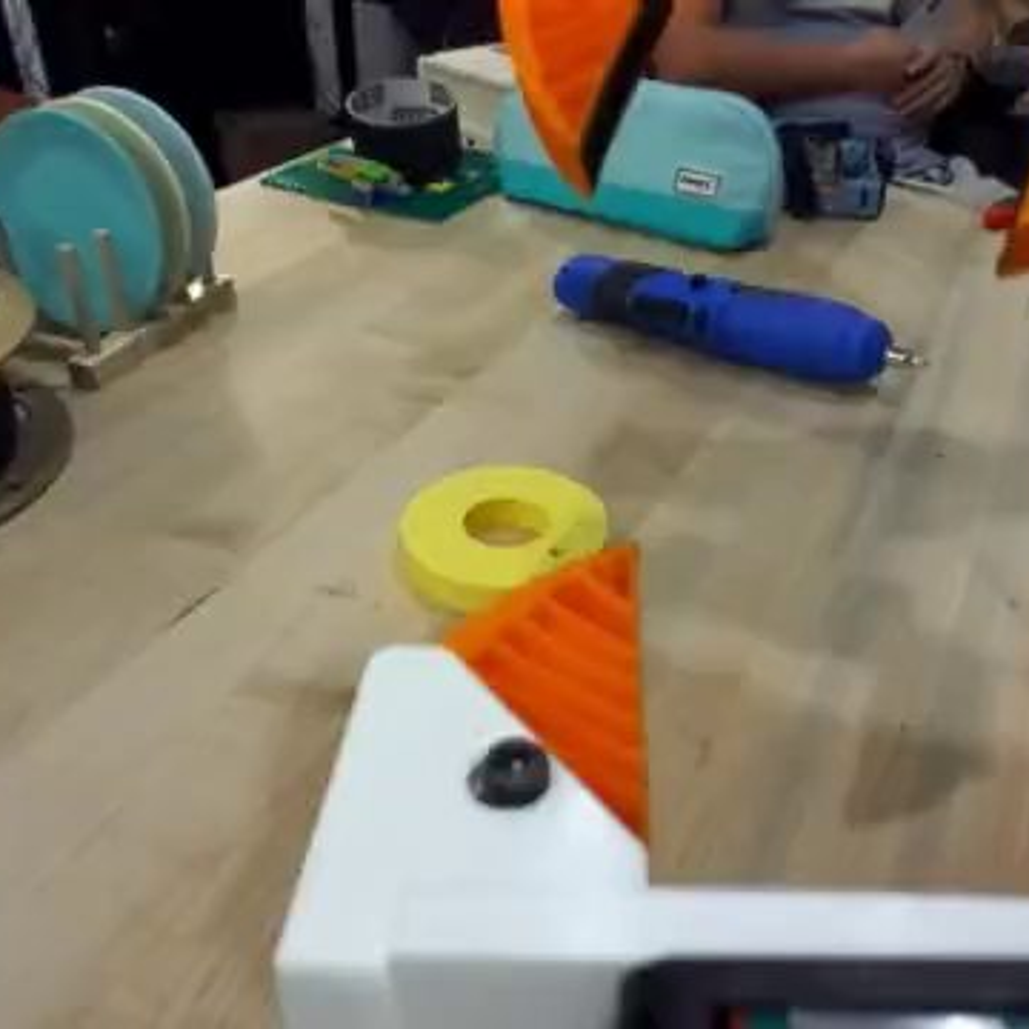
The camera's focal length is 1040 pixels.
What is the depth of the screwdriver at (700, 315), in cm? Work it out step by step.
Physical span ≈ 22.4 cm
Endpoints: (556, 287), (918, 359)
Span in pixels = √((918 - 556)² + (359 - 287)²) = 369 px
Depth = focal length × physical span / span in pixels = 1040 × 22.4 / 369 = 63.1 cm
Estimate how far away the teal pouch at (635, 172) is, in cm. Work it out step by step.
Physical span ≈ 10.0 cm
Endpoints: (623, 223), (657, 85)
Span in pixels = √((657 - 623)² + (223 - 85)²) = 142 px
Depth = focal length × physical span / span in pixels = 1040 × 10.0 / 142 = 73.2 cm
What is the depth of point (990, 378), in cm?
62.4
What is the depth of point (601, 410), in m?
0.565
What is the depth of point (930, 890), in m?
0.333
